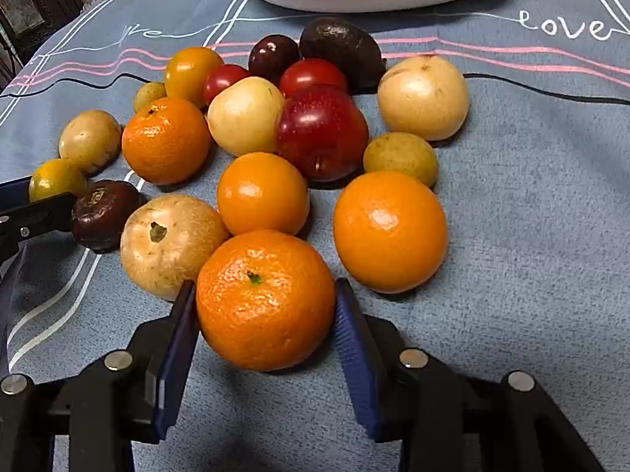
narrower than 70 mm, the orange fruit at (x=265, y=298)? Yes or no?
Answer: yes
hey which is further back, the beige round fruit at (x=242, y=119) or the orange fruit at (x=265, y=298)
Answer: the beige round fruit
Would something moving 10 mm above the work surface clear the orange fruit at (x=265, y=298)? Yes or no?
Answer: no
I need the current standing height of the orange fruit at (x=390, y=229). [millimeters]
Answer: 29 mm
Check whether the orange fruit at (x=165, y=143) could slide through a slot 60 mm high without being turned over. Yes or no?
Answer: yes
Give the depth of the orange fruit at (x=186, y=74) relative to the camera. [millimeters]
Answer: 205 mm
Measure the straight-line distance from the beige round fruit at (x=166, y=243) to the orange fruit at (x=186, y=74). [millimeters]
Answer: 116 mm
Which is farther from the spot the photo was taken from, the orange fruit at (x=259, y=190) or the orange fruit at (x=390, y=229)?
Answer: the orange fruit at (x=259, y=190)
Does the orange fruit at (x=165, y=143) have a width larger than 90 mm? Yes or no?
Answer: no
